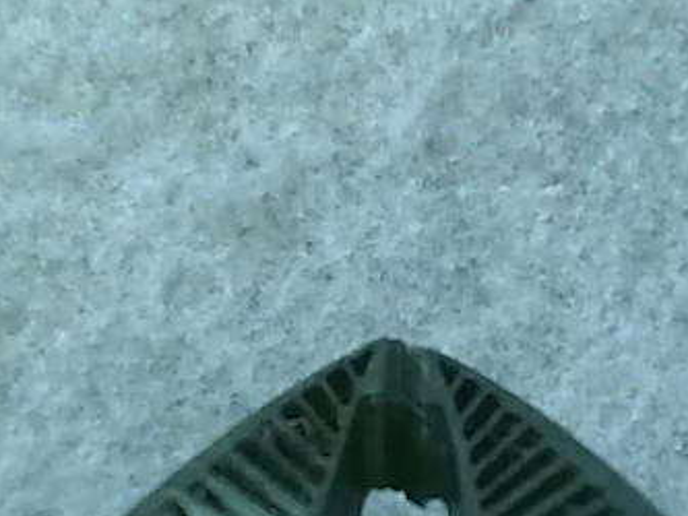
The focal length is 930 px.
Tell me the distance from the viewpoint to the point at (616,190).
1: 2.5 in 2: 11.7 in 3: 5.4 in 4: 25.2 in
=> 3: 5.4 in
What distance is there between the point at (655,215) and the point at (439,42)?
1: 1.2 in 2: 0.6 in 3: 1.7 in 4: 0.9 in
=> 3: 1.7 in
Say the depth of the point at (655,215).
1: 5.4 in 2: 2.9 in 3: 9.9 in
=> 1: 5.4 in
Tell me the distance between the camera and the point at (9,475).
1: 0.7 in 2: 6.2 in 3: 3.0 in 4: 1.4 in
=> 2: 6.2 in
